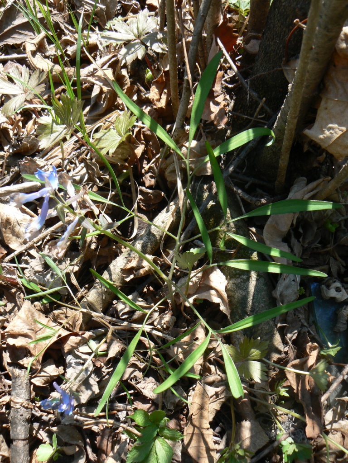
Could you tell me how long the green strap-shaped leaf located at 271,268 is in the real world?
0.051 meters
